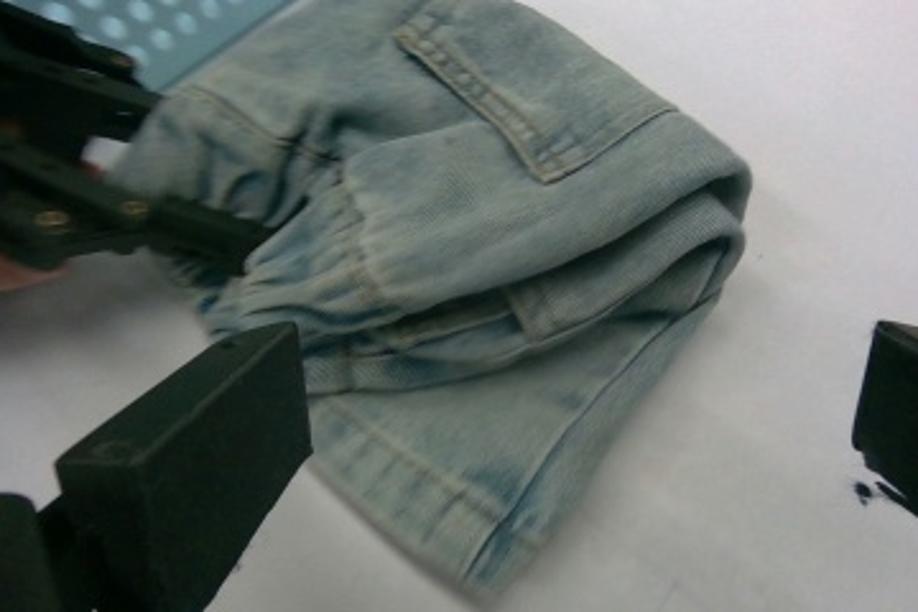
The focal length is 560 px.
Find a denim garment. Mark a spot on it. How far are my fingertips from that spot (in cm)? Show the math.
Where the fingertips would meet: pixel (570, 348), depth ≈ 11.2 cm
Denim garment: pixel (503, 202), depth ≈ 16.3 cm
Forward = object depth − fingertip depth = 16.3 − 11.2 = 5.1 cm
Right of the fingertips ≈ -1.5 cm
Down from the fingertips ≈ -3.9 cm
Straight-line distance = √(forward² + right² + down²) = √(5.1² + (-1.5)² + (-3.9)²) = 6.6 cm
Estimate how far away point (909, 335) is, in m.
0.085
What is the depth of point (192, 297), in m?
0.210
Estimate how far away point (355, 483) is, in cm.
16.1
